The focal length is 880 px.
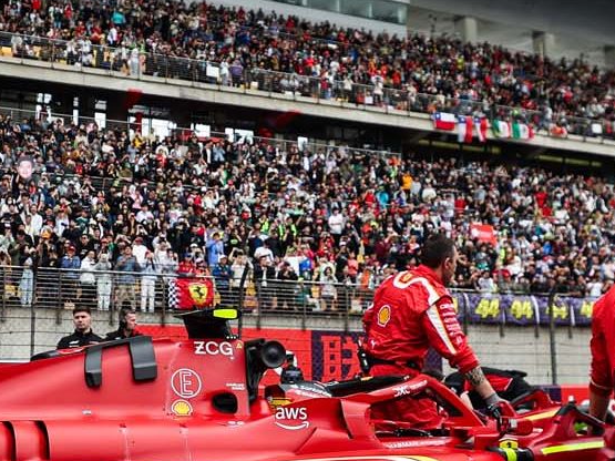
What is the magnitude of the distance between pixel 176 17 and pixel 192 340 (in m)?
21.2

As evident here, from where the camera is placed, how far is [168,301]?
542 inches

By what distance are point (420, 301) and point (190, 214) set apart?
42.9 feet

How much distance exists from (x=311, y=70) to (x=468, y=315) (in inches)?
400

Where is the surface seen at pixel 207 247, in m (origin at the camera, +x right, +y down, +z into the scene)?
(-2.00, 0.34, 17.18)

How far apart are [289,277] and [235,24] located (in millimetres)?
10620

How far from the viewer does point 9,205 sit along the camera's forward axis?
54.1 ft

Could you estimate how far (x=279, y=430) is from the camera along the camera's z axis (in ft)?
10.8

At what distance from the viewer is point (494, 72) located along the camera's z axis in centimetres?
2773

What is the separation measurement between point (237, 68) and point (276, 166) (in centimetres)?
292

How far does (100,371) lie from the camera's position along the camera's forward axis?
10.5ft

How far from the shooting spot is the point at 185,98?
842 inches

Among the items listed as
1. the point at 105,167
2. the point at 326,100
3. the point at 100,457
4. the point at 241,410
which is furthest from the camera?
the point at 326,100

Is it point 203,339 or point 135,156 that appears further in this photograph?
point 135,156

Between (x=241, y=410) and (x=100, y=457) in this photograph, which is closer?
(x=100, y=457)

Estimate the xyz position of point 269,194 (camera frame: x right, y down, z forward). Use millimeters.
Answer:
(-920, -818, 20070)

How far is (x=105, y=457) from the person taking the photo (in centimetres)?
284

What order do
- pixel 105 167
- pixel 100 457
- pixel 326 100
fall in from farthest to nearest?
pixel 326 100 → pixel 105 167 → pixel 100 457

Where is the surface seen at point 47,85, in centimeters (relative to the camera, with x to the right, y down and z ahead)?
(-622, -342, 2055)

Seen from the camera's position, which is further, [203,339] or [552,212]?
[552,212]

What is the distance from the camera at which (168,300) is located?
13775 millimetres

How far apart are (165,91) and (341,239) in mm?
5813

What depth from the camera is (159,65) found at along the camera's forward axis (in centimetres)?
2113
